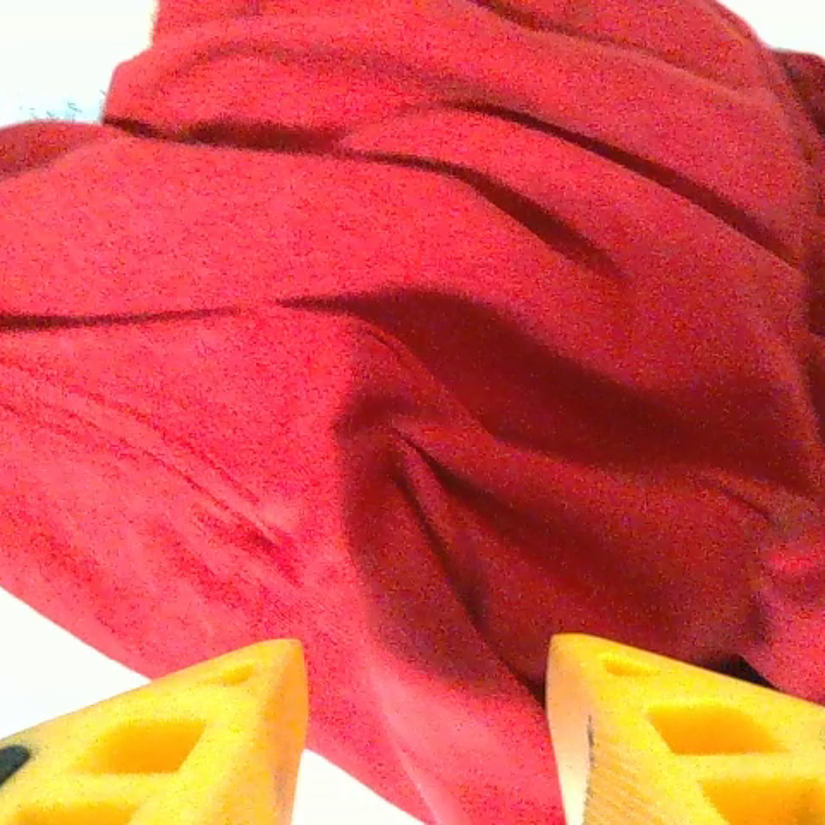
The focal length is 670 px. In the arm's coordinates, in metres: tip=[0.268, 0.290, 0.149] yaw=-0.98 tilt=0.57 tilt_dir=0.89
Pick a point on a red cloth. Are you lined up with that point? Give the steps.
Red cloth: at (432, 336)
Where the gripper would land: (483, 584)
Gap right in the image ≈ -0.011 m
Gap up in the image ≈ 0.064 m
Image right, in the arm's axes = (cos(yaw), sin(yaw)) = (cos(-0.98), sin(-0.98)) = (0.557, -0.830)
Image up, in the arm's axes = (-sin(yaw), cos(yaw)) = (0.830, 0.557)
Move = gap right × image right + gap up × image up = -0.011 × (0.557, -0.830) + 0.064 × (0.830, 0.557) = (0.047, 0.045) m
Goal = tip + move = (0.268, 0.290) + (0.047, 0.045) = (0.315, 0.335) m
Distance to move = √(0.047² + 0.045²) = 0.065 m
Lined up (within 0.02 m)? 0.065 ≥ 0.02, so no
